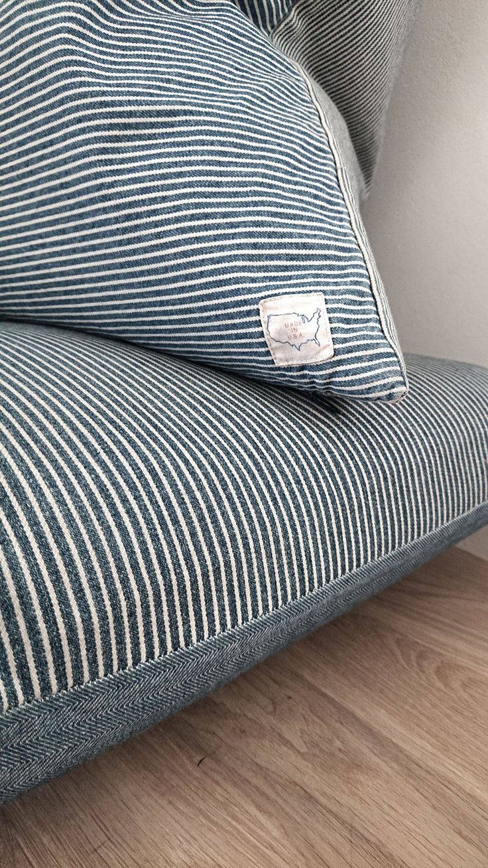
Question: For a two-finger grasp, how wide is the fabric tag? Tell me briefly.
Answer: For the fabric tag, the width is 0.042 m.

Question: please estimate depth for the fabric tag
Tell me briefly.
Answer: Looking through the camera, the fabric tag is about 0.548 m away.

